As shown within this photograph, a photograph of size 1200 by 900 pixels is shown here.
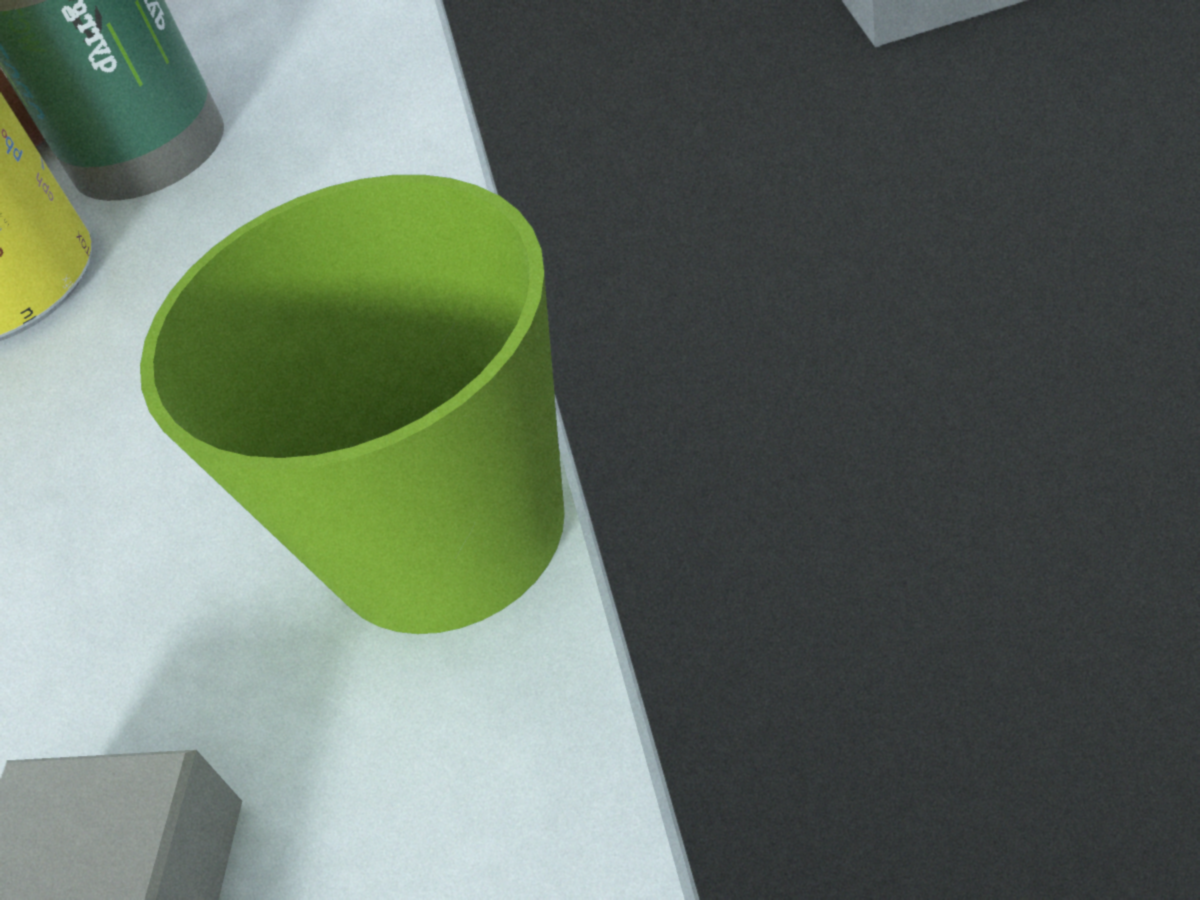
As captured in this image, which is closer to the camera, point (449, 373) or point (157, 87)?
point (449, 373)

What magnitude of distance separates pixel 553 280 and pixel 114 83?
1.011m

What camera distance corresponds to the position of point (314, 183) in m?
0.452

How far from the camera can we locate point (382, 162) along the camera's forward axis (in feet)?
1.483

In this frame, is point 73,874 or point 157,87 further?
point 157,87

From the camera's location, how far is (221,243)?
0.997 ft

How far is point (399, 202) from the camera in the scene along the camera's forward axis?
0.309 meters

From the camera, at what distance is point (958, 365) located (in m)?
1.244

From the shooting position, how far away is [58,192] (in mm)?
430

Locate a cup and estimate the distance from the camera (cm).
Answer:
(361,363), 33.5 cm

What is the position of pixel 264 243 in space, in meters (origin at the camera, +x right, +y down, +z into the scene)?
(-0.078, -0.048, 0.308)

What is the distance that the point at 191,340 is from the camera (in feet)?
0.975

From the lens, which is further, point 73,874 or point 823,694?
point 823,694

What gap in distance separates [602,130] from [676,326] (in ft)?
1.209

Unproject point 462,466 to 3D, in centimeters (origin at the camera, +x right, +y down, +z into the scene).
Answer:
(-2.8, 0.3, 26.8)

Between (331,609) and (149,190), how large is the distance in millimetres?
212

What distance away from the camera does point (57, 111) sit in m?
0.442
